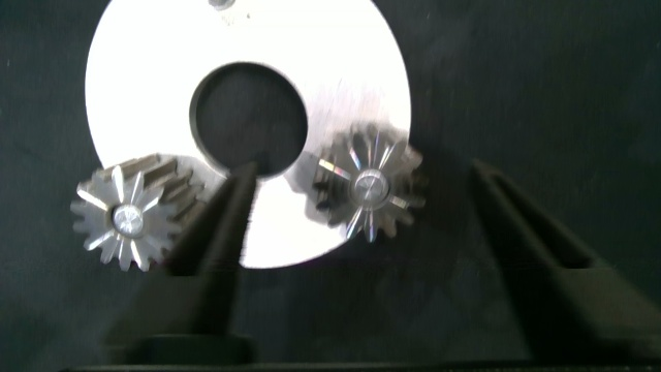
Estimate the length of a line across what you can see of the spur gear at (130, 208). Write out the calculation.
Actual size: about 4.3 cm
Edges: (101, 248), (169, 157)
Size in the image = sqrt((169 - 101)^2 + (248 - 157)^2) = 114 px
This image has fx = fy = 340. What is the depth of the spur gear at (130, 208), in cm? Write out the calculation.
Depth = focal length * actual size / size in the image = 340 * 4.3 / 114 = 12.8 cm
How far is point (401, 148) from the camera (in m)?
0.115
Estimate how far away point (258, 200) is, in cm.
15.3
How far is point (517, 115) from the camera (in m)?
0.147
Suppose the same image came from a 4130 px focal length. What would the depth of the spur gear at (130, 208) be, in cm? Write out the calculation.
Depth = focal length * actual size / size in the image = 4130 * 4.3 / 114 = 155.8 cm
